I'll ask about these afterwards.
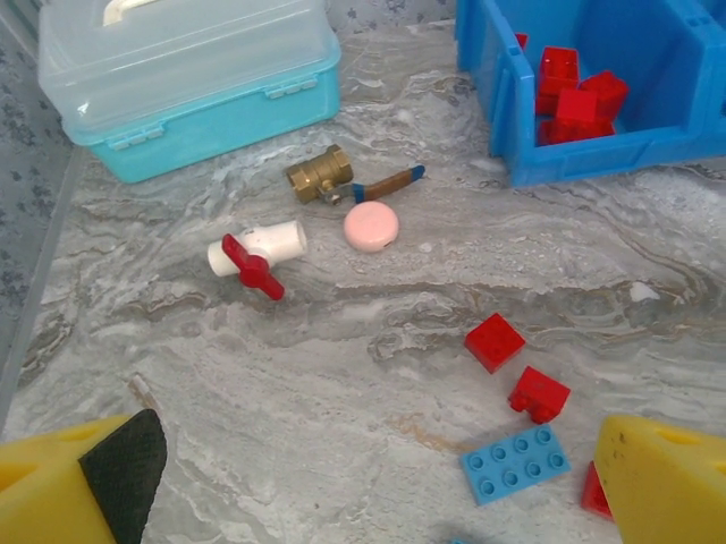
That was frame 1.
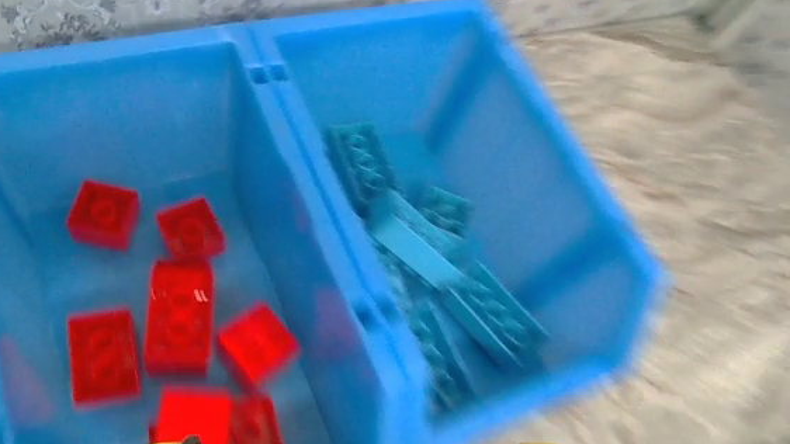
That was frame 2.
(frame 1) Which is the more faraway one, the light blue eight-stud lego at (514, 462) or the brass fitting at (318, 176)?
The brass fitting
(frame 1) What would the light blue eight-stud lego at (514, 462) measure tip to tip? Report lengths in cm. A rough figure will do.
6 centimeters
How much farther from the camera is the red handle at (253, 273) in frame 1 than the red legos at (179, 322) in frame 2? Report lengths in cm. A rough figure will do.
7 centimeters
